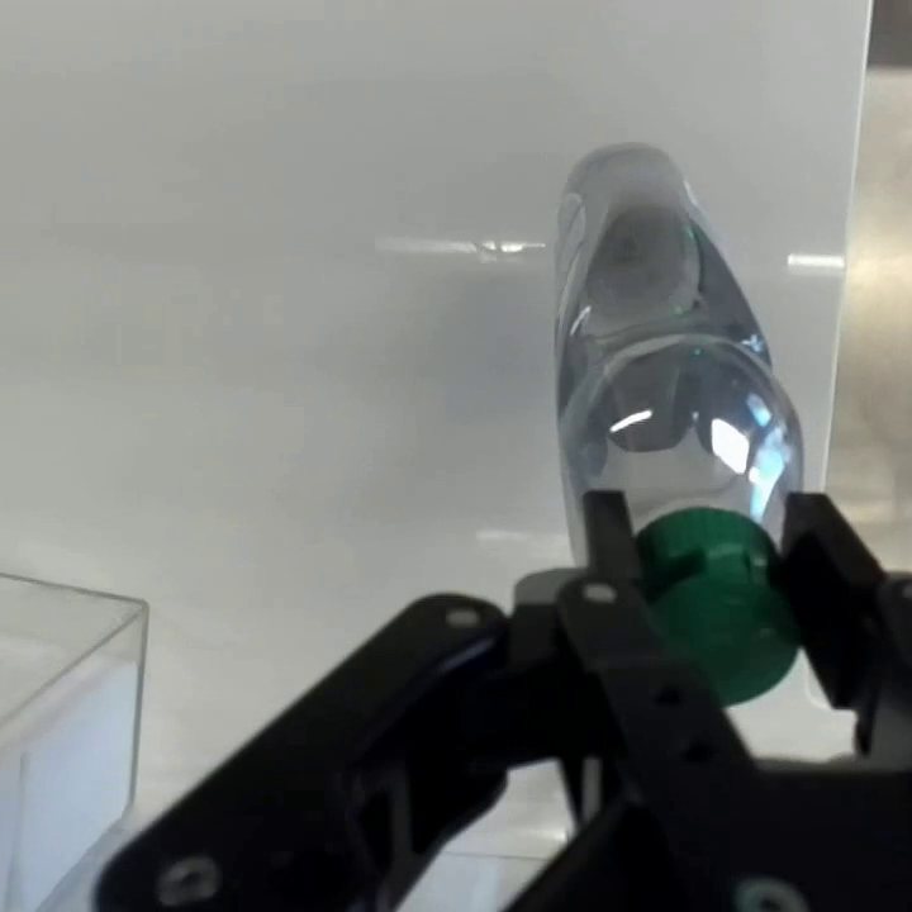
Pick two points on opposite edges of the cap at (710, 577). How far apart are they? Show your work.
Real size ≈ 3.5 cm
Opposite edges: (691, 509), (747, 702)
Size in pixels = √((747 − 691)² + (702 − 509)²) = 201 px
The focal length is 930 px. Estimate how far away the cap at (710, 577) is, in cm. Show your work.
Depth = focal length × real size / size in pixels = 930 × 3.5 / 201 = 16.2 cm
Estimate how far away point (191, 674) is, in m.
0.46
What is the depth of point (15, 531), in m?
0.45
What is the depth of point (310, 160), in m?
0.40
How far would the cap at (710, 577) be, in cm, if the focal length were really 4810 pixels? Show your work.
Depth = focal length × real size / size in pixels = 4810 × 3.5 / 201 = 83.8 cm
